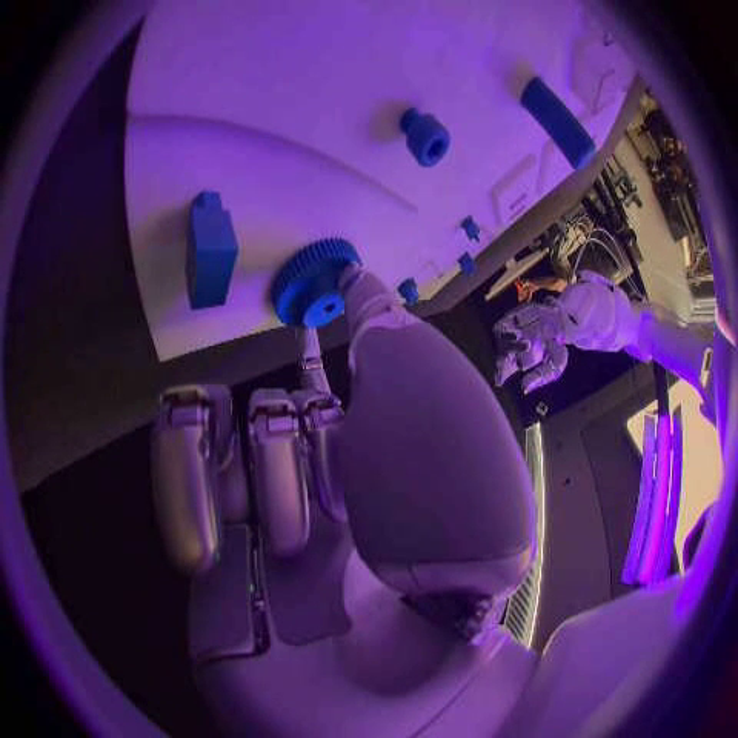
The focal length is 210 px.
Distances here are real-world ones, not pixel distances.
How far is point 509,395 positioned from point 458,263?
7.723ft

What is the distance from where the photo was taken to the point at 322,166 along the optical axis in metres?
0.06

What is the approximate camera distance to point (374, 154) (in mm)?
64

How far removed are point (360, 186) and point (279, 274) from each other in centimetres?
5.5

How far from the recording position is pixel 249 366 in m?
0.19

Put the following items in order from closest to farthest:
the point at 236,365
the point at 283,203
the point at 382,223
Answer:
1. the point at 283,203
2. the point at 382,223
3. the point at 236,365

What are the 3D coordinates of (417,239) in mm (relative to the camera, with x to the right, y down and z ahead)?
(43, -84, 152)

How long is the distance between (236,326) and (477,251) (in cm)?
32.9

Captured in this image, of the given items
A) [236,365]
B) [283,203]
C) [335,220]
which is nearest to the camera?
[283,203]

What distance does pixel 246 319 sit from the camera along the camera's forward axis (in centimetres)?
11.8

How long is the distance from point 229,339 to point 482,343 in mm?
2254

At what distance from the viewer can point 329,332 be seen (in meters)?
0.25

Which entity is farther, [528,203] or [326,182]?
[528,203]

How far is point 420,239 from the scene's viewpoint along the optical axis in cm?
15.5

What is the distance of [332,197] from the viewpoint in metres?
0.08

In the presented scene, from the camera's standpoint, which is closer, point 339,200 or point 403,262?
point 339,200

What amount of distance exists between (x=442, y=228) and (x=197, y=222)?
0.574 ft

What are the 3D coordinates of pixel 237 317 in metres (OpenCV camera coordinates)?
(-0.076, -0.025, 0.110)

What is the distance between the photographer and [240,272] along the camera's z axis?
8.3cm

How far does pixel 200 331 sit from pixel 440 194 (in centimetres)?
16.2

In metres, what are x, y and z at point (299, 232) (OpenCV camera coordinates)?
(-0.030, -0.050, 0.085)

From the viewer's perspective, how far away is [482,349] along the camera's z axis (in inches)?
74.14
